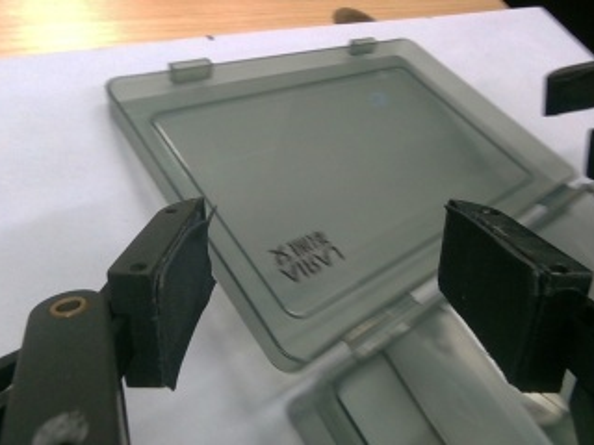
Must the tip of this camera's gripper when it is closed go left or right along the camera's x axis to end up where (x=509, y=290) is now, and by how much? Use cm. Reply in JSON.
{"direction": "right", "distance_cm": 2.9}

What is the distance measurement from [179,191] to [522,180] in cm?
21.1

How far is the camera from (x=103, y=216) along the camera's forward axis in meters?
0.145

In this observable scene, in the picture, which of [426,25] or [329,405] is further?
[426,25]

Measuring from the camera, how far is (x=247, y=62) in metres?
0.215

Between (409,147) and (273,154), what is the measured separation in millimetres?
85

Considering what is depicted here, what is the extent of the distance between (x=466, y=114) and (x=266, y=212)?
17.3 centimetres

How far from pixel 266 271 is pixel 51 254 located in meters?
0.076

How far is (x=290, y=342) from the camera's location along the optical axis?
0.481ft

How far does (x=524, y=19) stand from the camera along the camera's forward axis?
0.395 m

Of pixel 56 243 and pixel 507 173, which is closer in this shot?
pixel 56 243

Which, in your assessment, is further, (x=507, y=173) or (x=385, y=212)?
(x=507, y=173)

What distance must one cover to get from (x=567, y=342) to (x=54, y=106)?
183 mm

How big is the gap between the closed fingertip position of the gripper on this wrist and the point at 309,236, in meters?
0.061

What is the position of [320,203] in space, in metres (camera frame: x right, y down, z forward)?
(0.010, -0.009, 0.185)

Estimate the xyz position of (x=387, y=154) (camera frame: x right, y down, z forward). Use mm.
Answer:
(48, -37, 219)

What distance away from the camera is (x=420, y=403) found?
15.0 cm

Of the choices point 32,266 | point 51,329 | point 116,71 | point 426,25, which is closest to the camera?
point 51,329

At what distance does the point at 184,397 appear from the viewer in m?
0.125

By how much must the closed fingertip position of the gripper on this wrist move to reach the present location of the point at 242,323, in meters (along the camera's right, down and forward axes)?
(-0.026, 0.030, 0.031)

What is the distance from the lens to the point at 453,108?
10.53 inches

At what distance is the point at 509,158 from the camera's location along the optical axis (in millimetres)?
262

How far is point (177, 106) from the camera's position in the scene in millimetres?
183

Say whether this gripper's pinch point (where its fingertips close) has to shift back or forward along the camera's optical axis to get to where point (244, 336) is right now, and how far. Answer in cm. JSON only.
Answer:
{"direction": "forward", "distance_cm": 2.9}

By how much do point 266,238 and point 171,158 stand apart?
0.053 m

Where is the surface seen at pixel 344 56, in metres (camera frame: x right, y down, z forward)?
(0.029, -0.104, 0.251)

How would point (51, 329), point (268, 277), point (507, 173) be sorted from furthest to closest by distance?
point (507, 173)
point (268, 277)
point (51, 329)
